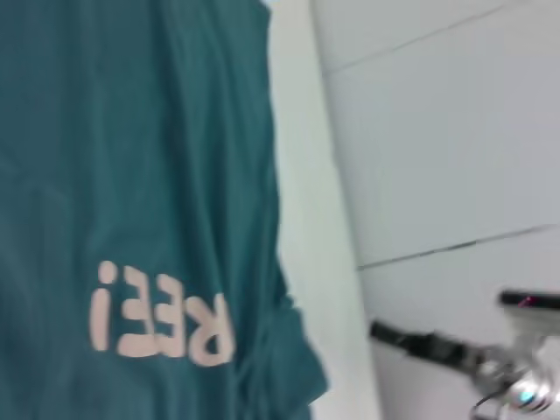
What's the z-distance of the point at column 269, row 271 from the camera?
53.8 cm.
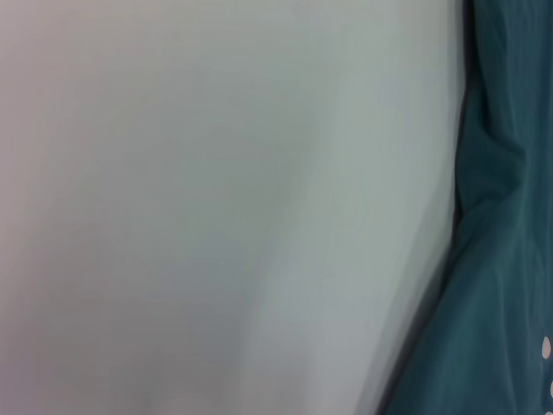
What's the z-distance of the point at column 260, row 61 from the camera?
19.0 cm.
